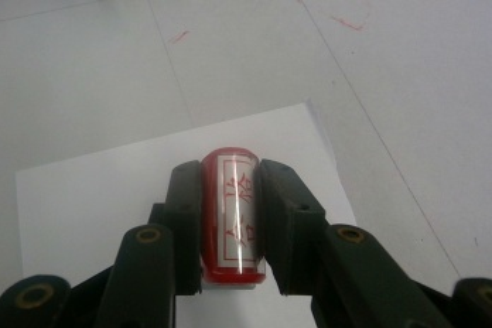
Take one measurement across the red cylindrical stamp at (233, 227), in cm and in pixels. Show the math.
Physical span ~ 4.0 cm
Edges: (233, 147), (233, 283)
Span in the image = 283 - 147 = 136 px
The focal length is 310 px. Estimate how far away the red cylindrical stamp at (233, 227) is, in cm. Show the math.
Depth = focal length * physical span / span in the image = 310 * 4.0 / 136 = 9.1 cm
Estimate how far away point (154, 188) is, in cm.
14.4
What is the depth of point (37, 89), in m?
0.160
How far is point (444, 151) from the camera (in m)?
0.159
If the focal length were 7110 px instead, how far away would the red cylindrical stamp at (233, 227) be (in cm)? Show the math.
Depth = focal length * physical span / span in the image = 7110 * 4.0 / 136 = 209.1 cm
